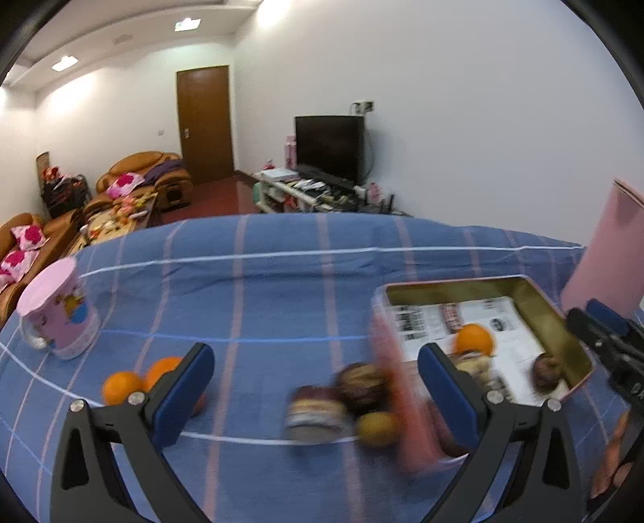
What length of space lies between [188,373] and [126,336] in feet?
0.644

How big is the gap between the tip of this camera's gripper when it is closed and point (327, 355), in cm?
7.9

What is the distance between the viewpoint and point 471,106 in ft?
2.514

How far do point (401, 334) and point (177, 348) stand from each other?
20.6 centimetres

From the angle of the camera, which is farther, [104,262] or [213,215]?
[213,215]

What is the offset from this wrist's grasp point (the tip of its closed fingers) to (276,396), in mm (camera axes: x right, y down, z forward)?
(-28, 56, 38)

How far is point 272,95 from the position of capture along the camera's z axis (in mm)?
2210

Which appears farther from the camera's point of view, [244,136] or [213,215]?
[244,136]

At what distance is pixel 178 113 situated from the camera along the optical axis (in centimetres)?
281.2

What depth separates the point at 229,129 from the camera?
3.464 m

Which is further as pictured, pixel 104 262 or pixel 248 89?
pixel 248 89

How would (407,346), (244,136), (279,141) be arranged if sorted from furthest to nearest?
(244,136), (279,141), (407,346)

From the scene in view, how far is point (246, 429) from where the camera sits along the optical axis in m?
0.143

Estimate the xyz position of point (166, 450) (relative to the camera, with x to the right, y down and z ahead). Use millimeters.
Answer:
(-106, 126, 118)

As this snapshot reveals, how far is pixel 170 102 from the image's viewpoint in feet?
8.624

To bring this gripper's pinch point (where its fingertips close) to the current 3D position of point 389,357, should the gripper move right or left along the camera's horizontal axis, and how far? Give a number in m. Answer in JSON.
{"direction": "right", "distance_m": 0.054}

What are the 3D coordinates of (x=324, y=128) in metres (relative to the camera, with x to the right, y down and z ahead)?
(0.065, -1.019, 1.491)

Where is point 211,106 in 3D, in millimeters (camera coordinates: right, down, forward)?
(-1679, -2747, 3070)

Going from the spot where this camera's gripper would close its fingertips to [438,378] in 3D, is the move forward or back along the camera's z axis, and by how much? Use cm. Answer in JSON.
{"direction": "back", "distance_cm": 4.7}

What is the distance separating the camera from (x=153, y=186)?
243.1 cm

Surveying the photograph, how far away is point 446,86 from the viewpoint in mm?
815

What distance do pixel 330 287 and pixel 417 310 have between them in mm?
90

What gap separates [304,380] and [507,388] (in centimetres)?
18.2

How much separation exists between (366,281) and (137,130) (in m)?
4.231

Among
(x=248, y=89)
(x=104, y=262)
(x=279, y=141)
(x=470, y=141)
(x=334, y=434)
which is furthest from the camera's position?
(x=248, y=89)

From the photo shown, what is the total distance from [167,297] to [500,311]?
382 millimetres

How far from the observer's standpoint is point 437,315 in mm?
224
